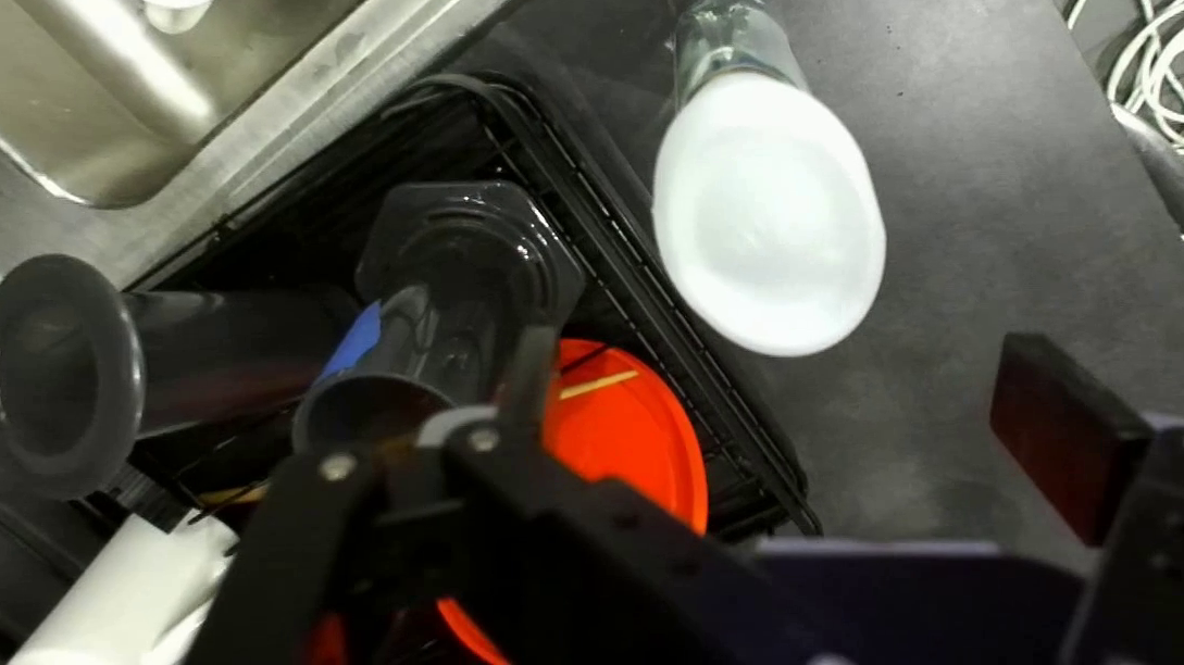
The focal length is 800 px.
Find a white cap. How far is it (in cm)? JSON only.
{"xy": [765, 206], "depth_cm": 17.6}
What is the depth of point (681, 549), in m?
0.09
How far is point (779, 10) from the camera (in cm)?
35.8
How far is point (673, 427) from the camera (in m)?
0.36
